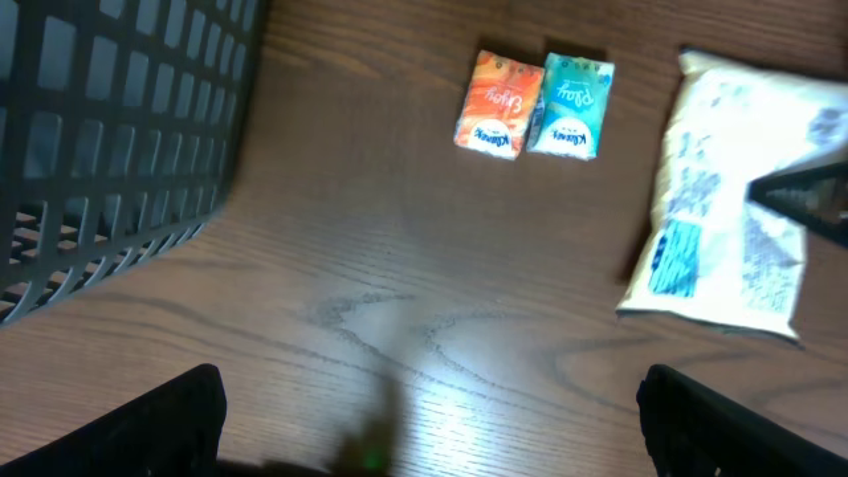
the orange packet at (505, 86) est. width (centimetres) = 5.0
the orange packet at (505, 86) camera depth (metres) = 0.330
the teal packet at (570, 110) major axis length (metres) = 0.073
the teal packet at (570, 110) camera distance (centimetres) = 32.5
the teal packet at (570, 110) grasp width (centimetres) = 5.0
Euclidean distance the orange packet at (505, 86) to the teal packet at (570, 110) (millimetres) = 52
